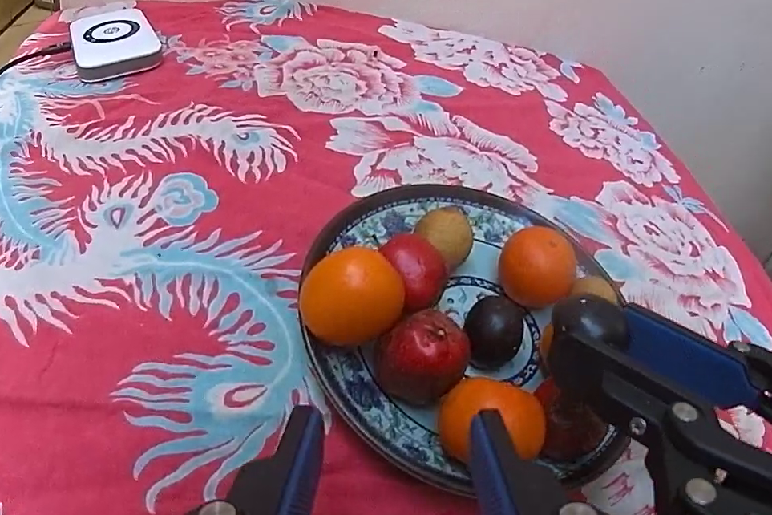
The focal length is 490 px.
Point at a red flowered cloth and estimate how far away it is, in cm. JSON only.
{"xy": [85, 291], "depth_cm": 16.6}
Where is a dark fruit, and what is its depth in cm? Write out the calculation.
Location: (495, 323)
Edges: (494, 295), (494, 368)
Apparent span = 368 - 295 = 73 px
Real span ≈ 2.7 cm
Depth = focal length × real span / apparent span = 490 × 2.7 / 73 = 18.1 cm
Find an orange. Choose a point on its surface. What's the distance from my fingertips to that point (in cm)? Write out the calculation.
Where the fingertips would meet: at (389, 423), depth ≈ 13.1 cm
Orange: at (353, 294), depth ≈ 15.1 cm
Ahead = object depth - fingertip depth = 15.1 - 13.1 = 2.0 cm
Right of the fingertips ≈ -1.1 cm
Down from the fingertips ≈ -3.5 cm
Total distance = √(ahead² + right² + down²) = √(2.0² + (-1.1)² + (-3.5)²) = 4.2 cm
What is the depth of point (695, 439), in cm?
9.1
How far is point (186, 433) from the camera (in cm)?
14.5
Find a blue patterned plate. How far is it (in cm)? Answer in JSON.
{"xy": [402, 432], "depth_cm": 15.9}
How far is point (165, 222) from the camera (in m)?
0.20
